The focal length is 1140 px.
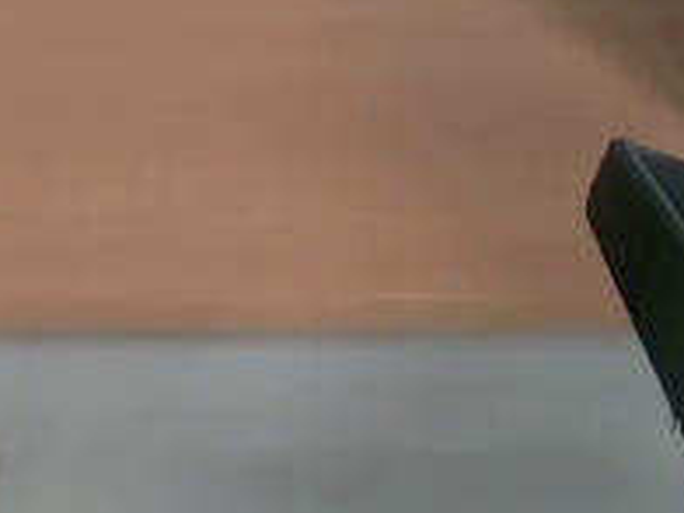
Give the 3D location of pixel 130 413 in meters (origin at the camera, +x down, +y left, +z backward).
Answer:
(0.066, 0.089, -0.470)

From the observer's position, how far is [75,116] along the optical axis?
1.614ft

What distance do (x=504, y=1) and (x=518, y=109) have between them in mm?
93

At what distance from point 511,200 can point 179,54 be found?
0.554ft

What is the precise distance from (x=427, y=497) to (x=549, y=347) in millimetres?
124

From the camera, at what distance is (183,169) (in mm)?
476

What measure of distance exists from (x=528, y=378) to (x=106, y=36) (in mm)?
249

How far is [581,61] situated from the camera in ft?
1.87

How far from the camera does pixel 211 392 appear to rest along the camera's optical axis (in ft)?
1.53

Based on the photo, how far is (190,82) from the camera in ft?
1.71

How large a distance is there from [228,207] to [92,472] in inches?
5.56

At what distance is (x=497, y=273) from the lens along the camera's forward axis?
0.46 m

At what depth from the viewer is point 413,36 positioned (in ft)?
1.87

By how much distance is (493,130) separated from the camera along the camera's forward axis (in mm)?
522

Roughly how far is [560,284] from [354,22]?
189 mm

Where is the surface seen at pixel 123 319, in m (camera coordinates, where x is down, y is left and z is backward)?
(0.023, 0.081, -0.415)

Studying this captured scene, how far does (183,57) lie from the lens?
21.06 inches

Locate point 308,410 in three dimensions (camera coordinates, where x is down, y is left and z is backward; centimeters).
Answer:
(6.4, 1.6, -48.5)
